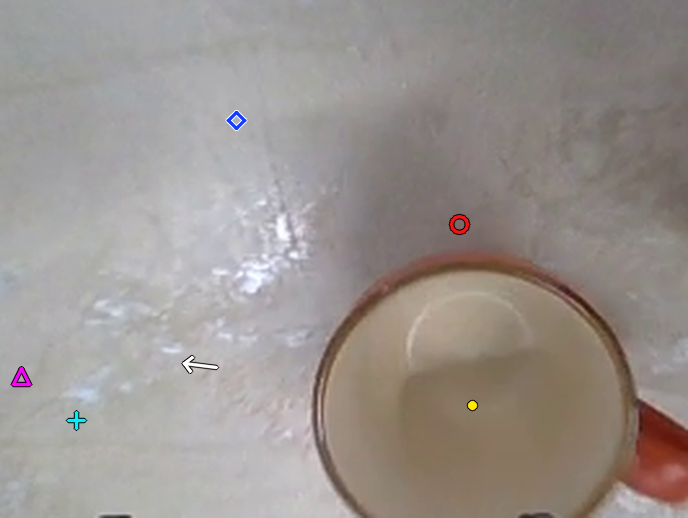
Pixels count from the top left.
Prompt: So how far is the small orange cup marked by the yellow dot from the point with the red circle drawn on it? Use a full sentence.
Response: The 3D distance between the small orange cup marked by the yellow dot and the point with the red circle drawn on it comes to 6.0cm.

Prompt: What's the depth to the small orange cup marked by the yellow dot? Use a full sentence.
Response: Measured from the camera, the small orange cup marked by the yellow dot is 20.2cm away.

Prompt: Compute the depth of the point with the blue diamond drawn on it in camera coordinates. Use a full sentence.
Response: The image puts the point with the blue diamond drawn on it at a depth of 24.9cm.

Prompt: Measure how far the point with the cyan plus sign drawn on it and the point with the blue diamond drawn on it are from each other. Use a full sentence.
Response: Measured in 3D, the distance from the point with the cyan plus sign drawn on it to the point with the blue diamond drawn on it is 9.1cm.

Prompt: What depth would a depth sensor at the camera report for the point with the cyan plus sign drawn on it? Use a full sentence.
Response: The range from the camera to the point with the cyan plus sign drawn on it is 26.9cm.

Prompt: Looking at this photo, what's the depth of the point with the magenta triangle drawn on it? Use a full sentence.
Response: The distance between the lens and the point with the magenta triangle drawn on it is 26.8cm.

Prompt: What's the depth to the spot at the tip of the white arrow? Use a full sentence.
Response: The distance from the camera to the spot at the tip of the white arrow is 26.3cm.

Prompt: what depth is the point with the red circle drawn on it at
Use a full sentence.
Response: The distance between the lens and the point with the red circle drawn on it is 24.8cm.

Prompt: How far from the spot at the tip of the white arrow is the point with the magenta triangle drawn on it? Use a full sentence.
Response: In the real scene, the point with the magenta triangle drawn on it and the spot at the tip of the white arrow are separated by 4.5cm, point to point.

